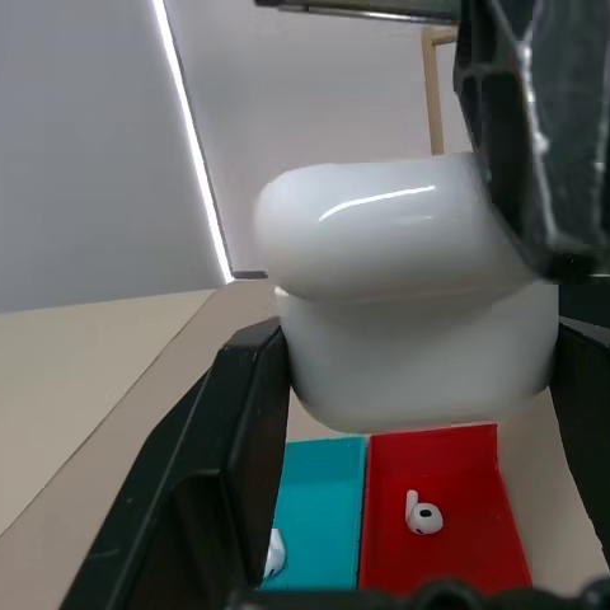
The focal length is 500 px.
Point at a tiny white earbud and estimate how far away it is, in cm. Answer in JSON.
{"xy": [425, 520], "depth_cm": 25.6}
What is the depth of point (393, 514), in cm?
26.7
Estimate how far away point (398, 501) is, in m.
0.275
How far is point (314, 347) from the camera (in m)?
0.086
